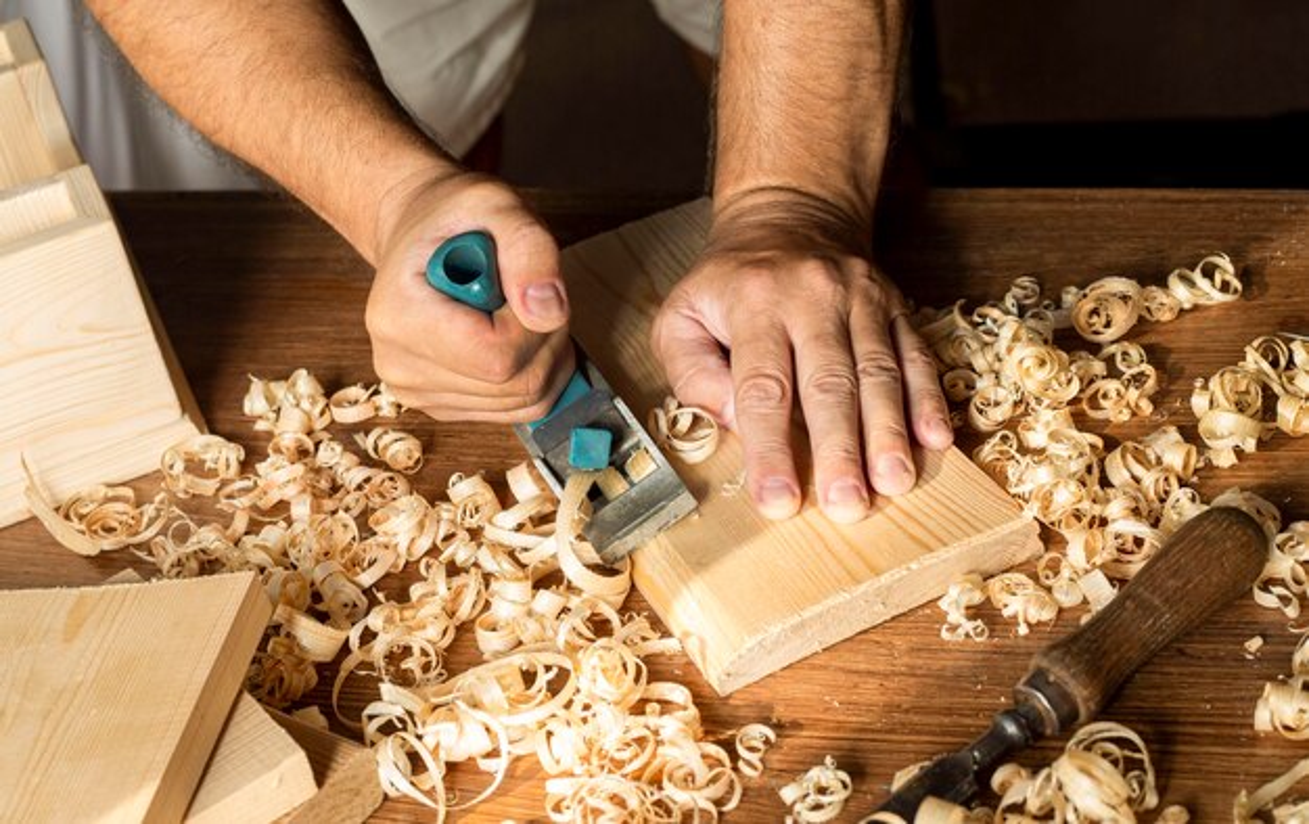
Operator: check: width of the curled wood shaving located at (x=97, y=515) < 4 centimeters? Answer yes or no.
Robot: Yes.
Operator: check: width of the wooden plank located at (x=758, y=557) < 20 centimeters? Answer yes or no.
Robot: Yes.
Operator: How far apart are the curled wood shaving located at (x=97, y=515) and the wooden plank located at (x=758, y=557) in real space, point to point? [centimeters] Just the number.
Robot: 28.9
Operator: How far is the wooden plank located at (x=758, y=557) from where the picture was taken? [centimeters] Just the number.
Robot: 95.1
